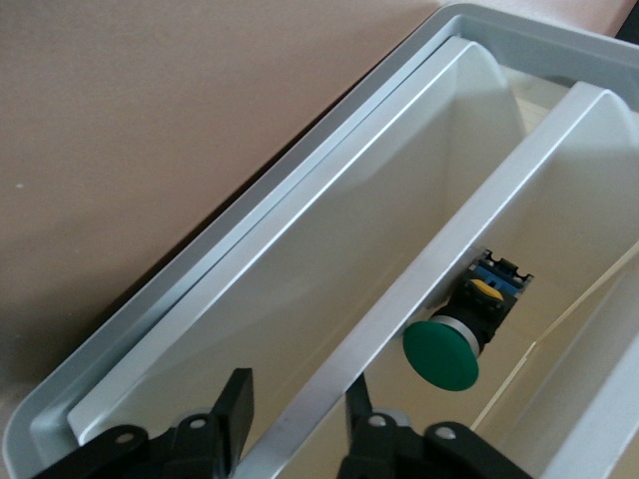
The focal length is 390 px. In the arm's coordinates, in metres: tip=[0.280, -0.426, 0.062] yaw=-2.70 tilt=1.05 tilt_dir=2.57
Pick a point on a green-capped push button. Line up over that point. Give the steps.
Green-capped push button: at (444, 352)
Where the gripper would land: (298, 390)
Offset right in the picture ≈ 0.069 m
Offset up in the picture ≈ -0.023 m (measured in the arm's xy plane; from this camera angle, the point appears above the landing spot)
Picture right, in the arm's axes = (cos(yaw), sin(yaw)) = (cos(-2.70), sin(-2.70)) = (-0.904, -0.427)
Picture up, in the arm's axes = (-sin(yaw), cos(yaw)) = (0.427, -0.904)
Move = offset right × picture right + offset up × picture up = 0.069 × (-0.904, -0.427) + (-0.023) × (0.427, -0.904) = (-0.072, -0.009) m
New position = tip + move = (0.280, -0.426) + (-0.072, -0.009) = (0.208, -0.435) m
Length of the move = √((-0.072)² + (-0.009)²) = 0.073 m
Lined up already (within 0.02 m)? 0.073 ≥ 0.02, so no
